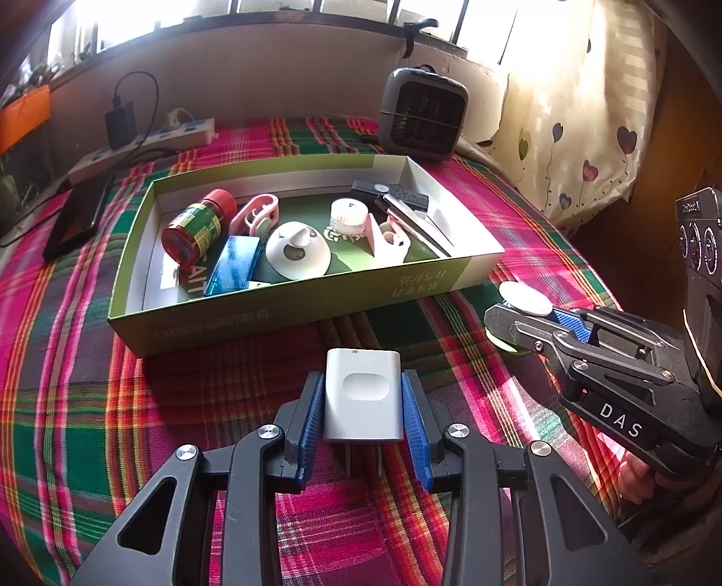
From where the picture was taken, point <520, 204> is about 0.335 meters away.
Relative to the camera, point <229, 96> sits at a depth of 0.330 meters.
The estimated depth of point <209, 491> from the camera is 0.060 meters.
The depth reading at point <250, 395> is 0.120 meters.
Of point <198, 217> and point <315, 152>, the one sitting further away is point <315, 152>.
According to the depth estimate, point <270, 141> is 0.317 meters from the camera.
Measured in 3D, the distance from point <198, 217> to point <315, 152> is 0.209 meters.
